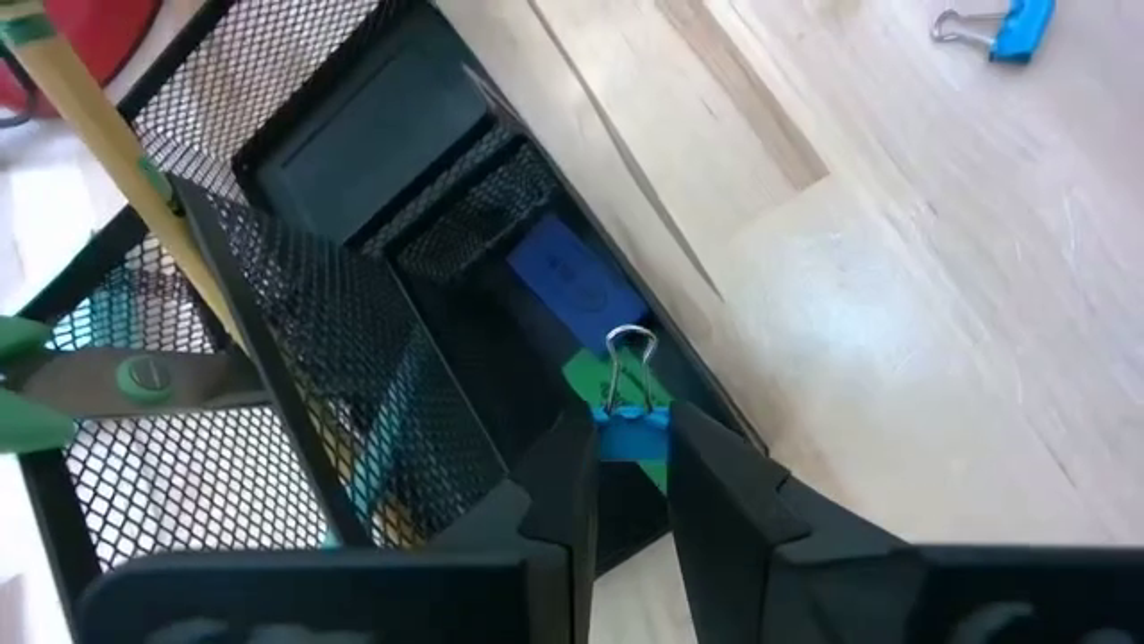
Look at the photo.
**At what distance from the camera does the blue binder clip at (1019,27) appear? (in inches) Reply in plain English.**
The blue binder clip at (1019,27) lies at roughly 6.0 in from the camera.

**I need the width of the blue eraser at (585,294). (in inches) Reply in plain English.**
The blue eraser at (585,294) measures 0.8 in across.

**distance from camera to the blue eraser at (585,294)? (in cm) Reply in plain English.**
The blue eraser at (585,294) is at a depth of 17.2 cm.

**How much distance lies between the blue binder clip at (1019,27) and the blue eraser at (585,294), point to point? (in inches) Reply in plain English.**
A straight line from the blue binder clip at (1019,27) to the blue eraser at (585,294) would be 5.4 in long.

